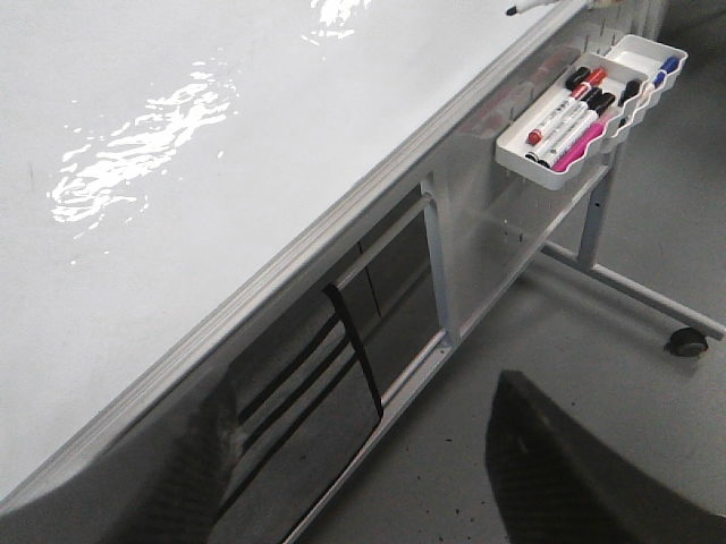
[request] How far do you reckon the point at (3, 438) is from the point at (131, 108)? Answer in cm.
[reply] About 19.2 cm.
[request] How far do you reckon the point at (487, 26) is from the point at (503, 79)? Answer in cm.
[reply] About 4.5 cm.
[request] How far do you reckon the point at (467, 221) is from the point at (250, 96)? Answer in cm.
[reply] About 34.5 cm.
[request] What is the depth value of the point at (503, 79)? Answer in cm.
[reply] About 46.9 cm.
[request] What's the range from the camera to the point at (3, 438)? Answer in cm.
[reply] About 29.9 cm.
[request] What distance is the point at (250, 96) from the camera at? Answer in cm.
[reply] About 36.3 cm.
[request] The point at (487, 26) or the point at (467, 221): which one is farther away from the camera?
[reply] The point at (467, 221).
